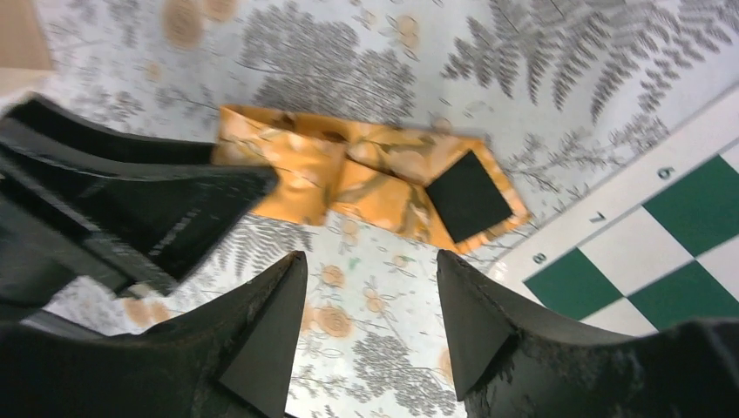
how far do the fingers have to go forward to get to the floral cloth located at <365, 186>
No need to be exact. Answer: ~9 centimetres
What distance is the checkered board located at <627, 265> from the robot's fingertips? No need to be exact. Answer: ~15 centimetres
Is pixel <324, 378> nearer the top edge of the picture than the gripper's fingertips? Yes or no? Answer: No
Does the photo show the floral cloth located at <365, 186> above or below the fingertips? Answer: Above
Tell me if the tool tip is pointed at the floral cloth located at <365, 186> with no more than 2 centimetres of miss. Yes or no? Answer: No
